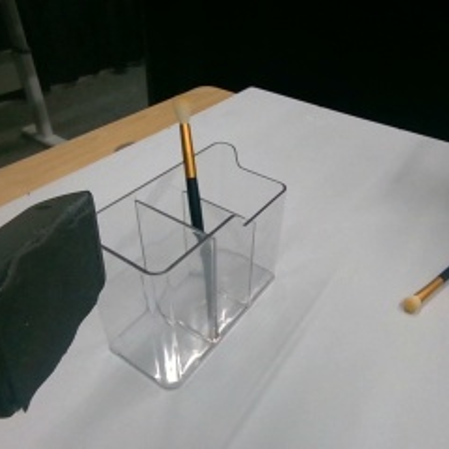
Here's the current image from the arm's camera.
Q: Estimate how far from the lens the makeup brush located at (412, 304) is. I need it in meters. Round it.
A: About 0.31 meters from the camera.
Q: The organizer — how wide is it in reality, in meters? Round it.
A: I'd estimate 0.15 meters.
